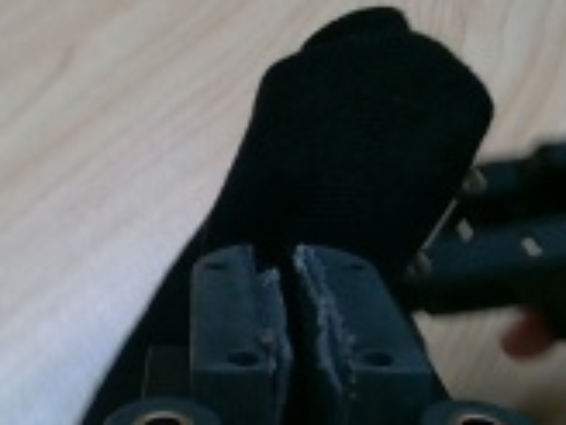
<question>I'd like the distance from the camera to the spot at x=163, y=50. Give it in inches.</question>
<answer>11.1</answer>
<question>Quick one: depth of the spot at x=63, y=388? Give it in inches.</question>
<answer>7.2</answer>
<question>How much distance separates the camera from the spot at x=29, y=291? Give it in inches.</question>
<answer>7.8</answer>
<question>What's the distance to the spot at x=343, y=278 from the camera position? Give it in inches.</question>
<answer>3.8</answer>
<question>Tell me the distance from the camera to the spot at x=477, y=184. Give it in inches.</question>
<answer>7.1</answer>
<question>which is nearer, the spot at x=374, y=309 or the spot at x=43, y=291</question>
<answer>spot at x=374, y=309</answer>
